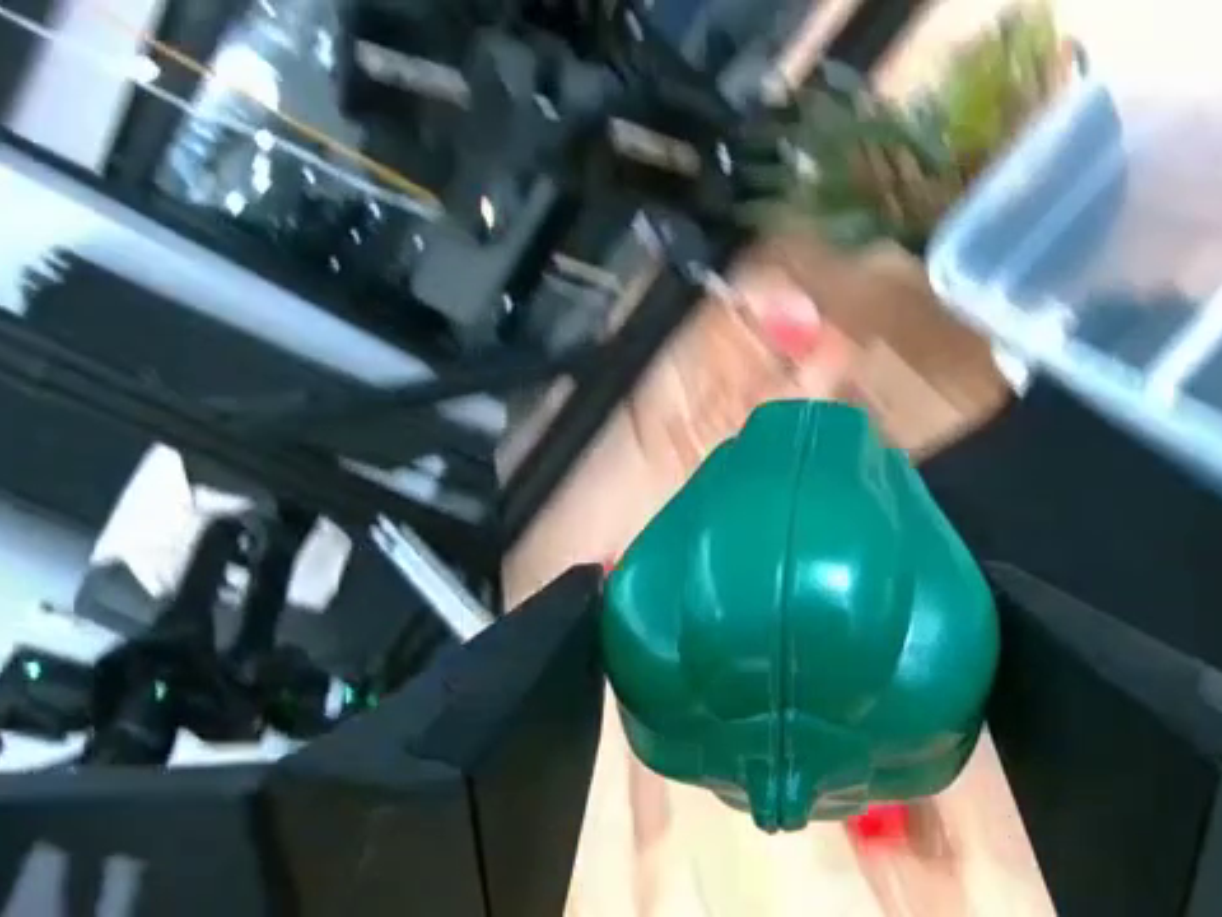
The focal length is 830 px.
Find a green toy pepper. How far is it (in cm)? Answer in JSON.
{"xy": [803, 625], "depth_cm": 8.2}
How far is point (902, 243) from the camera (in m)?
0.349
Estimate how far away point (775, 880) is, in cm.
32.9
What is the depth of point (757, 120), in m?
0.461
